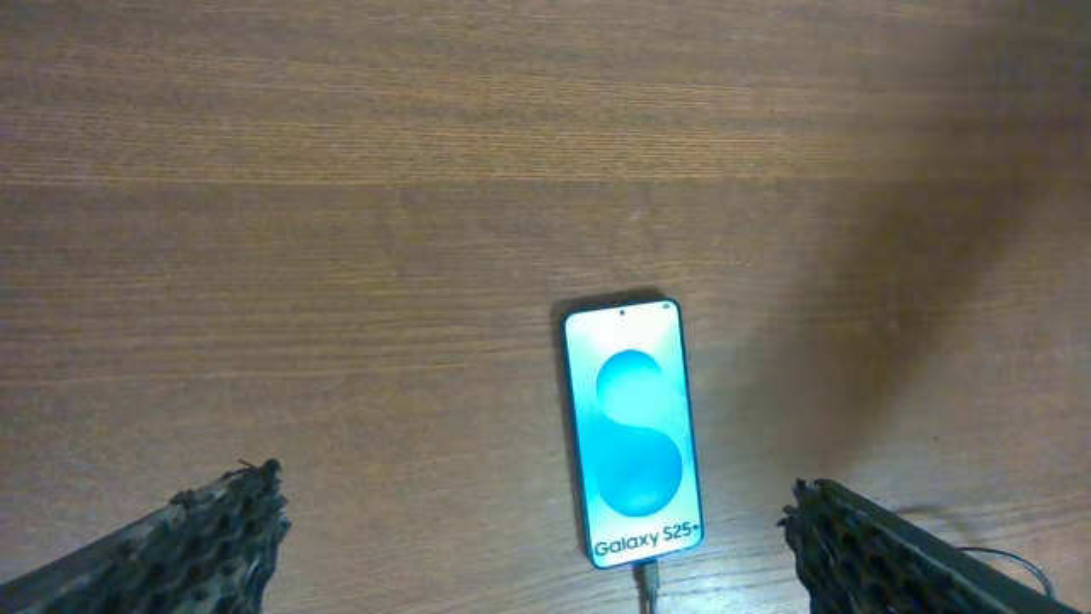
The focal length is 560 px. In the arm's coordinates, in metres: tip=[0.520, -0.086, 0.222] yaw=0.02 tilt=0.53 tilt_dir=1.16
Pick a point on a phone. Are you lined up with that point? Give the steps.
Phone: at (623, 343)
Where the gripper would land: (449, 375)
Gap right in the picture ~ 0.100 m
Gap up in the picture ~ 0.019 m
Picture right, in the arm's axes = (cos(yaw), sin(yaw)) = (cos(0.02), sin(0.02)) = (1.000, 0.020)
Picture up, in the arm's axes = (-sin(yaw), cos(yaw)) = (-0.020, 1.000)
Move = gap right * picture right + gap up * picture up = 0.100 * (1.000, 0.020) + 0.019 * (-0.020, 1.000) = (0.100, 0.021) m
Target = tip + move = (0.520, -0.086) + (0.100, 0.021) = (0.620, -0.065) m
Length of the move = sqrt(0.100**2 + 0.021**2) = 0.102 m
Lined up (within 0.02 m)? 0.102 >= 0.02, so no
